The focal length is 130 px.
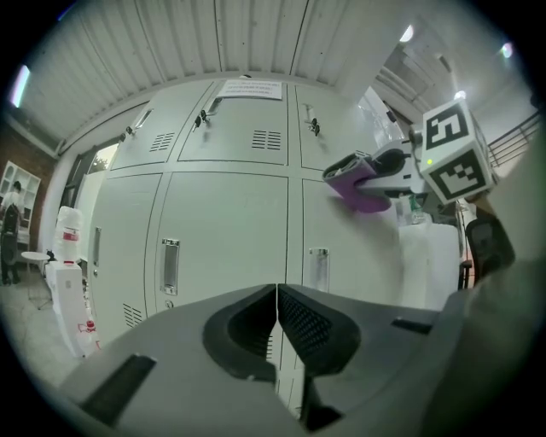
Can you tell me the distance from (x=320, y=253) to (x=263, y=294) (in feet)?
0.582

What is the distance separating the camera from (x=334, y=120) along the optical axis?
33.7 cm

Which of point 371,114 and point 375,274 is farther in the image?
point 371,114

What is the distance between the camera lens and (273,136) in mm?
287

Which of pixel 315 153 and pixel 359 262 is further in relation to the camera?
pixel 315 153

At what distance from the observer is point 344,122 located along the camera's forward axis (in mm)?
343

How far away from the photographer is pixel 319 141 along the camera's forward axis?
0.303 metres

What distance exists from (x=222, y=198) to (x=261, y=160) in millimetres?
120

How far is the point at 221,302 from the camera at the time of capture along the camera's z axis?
67 mm

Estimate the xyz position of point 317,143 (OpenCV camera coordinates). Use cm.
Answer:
(11.4, -19.8, 29.9)

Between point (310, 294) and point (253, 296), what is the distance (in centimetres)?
4.2

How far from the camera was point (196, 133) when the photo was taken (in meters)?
0.268

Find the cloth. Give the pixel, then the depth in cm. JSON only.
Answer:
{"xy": [351, 181], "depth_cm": 19.7}

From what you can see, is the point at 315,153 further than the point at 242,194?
Yes

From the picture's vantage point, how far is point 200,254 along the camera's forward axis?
0.693 ft

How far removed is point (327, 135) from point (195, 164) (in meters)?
0.352

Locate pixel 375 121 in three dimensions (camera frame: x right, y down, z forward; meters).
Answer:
(0.454, -0.438, 0.401)

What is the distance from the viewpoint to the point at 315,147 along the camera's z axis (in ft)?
0.967
